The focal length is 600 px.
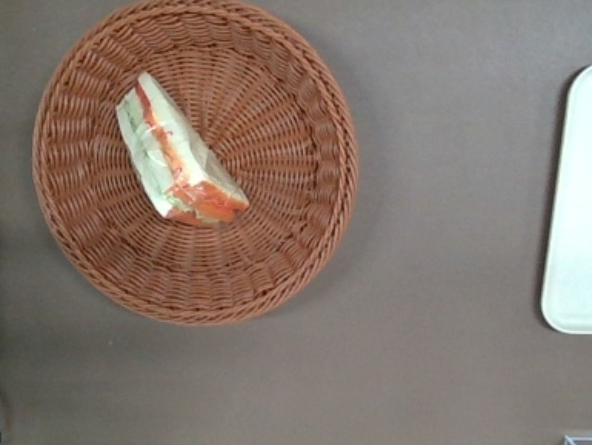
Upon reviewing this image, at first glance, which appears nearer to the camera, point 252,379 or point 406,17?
point 406,17

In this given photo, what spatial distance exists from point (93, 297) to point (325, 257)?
25.3 centimetres

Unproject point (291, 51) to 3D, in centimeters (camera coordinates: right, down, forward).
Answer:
(-0.4, -14.5, 52.2)

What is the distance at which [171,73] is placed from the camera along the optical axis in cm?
56.3

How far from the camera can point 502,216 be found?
23.40 inches

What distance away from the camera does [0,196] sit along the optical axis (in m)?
0.604

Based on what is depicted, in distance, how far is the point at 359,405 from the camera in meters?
0.628

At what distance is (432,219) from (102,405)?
0.404 metres

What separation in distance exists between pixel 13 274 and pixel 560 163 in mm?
564

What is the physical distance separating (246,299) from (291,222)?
0.280 ft

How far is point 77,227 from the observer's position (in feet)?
1.845

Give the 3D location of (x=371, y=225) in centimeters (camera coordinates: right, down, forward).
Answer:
(7.5, 0.4, 59.9)

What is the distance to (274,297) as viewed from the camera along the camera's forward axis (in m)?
0.559

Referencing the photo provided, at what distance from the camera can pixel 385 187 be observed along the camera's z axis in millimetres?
593

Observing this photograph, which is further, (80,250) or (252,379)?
(252,379)

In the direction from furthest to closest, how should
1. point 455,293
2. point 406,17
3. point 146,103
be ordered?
point 455,293
point 406,17
point 146,103

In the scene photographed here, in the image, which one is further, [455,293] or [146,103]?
[455,293]

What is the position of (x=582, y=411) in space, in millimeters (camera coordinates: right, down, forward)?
(306, 202, 623)

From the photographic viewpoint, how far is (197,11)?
0.523 metres

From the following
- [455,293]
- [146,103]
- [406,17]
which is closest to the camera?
[146,103]

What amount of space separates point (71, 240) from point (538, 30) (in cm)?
47.9

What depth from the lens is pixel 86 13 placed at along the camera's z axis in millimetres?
576

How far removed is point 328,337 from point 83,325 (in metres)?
0.258
